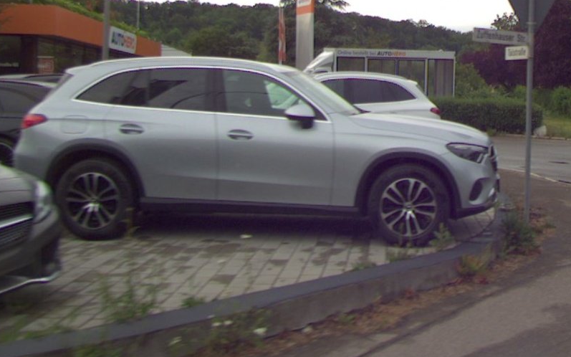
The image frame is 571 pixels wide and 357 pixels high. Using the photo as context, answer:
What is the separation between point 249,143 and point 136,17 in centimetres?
5108

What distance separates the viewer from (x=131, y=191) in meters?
6.82

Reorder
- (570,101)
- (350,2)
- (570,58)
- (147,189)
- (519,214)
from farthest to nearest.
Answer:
(350,2) → (570,58) → (570,101) → (519,214) → (147,189)

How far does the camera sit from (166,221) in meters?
7.61

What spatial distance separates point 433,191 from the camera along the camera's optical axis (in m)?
6.14

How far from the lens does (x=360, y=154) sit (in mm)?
6295

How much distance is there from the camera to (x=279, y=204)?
6.53 meters

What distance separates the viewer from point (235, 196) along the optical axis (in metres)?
6.59

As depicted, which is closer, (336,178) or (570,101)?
(336,178)

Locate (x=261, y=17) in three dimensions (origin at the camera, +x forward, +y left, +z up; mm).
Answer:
(65968, 2123, 14277)

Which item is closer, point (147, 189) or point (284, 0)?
point (147, 189)

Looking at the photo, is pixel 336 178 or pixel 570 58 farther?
pixel 570 58

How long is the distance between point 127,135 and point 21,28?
27.4 m

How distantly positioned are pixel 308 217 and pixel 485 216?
1.87 metres

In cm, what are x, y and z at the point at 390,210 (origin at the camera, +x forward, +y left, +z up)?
(626, -92, -28)

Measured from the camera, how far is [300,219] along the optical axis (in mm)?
7562

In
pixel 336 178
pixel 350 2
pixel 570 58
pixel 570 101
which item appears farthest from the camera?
pixel 350 2

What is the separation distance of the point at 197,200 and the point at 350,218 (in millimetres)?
1693

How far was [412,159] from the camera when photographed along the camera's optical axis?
22.0ft

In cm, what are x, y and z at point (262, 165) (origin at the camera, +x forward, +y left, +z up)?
(651, 19, 11)

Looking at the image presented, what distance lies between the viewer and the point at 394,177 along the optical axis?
6.20 m

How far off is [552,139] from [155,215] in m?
16.9

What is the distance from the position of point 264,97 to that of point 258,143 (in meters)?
1.66
